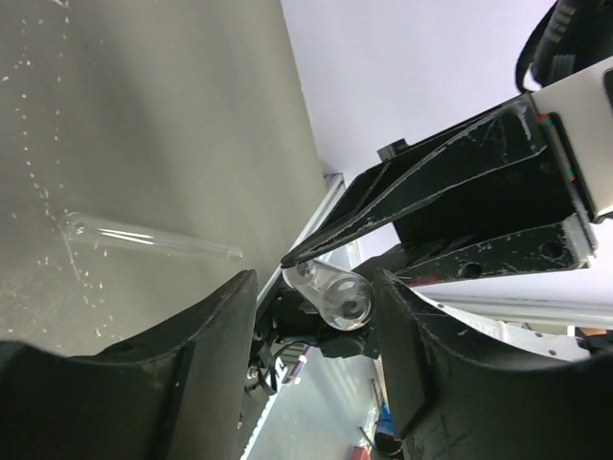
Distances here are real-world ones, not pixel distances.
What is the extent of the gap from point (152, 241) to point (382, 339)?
0.238m

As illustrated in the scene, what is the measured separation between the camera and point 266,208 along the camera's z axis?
46.0 cm

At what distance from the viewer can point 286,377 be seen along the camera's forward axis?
0.495 metres

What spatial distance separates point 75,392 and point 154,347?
0.104 feet

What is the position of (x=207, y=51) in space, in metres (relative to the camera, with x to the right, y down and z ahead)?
(-0.101, -0.174, 0.362)

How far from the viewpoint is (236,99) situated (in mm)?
403

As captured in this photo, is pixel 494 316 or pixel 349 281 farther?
pixel 494 316

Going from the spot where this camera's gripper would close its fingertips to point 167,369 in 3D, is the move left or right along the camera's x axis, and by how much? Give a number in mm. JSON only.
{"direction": "left", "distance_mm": 24}

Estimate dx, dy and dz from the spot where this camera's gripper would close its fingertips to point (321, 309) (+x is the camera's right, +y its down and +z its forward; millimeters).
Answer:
(4, 18, 30)

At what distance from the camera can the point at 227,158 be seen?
39.0 centimetres

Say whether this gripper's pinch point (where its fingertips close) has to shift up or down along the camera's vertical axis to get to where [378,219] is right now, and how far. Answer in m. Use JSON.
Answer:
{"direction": "up", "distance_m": 0.024}

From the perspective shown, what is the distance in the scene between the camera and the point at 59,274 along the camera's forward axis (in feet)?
0.770

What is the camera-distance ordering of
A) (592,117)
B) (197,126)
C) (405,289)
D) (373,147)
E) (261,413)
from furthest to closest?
(373,147)
(261,413)
(197,126)
(592,117)
(405,289)

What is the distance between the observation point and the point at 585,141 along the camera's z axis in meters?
0.149

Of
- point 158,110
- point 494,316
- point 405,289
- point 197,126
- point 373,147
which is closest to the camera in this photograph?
point 405,289

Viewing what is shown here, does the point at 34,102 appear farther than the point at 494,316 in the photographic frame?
No

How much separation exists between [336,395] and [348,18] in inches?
23.86

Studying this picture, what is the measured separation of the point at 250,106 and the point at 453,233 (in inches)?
12.24

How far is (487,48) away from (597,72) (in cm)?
41.3

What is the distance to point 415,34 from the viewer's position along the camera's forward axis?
1.690 ft

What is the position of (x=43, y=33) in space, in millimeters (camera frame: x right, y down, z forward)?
(-164, -121, 227)

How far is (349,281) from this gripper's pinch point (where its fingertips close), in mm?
34

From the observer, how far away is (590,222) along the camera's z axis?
6.17 inches

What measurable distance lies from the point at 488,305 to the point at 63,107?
72.6cm

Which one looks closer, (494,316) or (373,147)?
(373,147)

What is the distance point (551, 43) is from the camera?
193mm

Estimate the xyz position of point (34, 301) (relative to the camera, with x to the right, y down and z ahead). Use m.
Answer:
(-0.166, 0.042, 0.221)
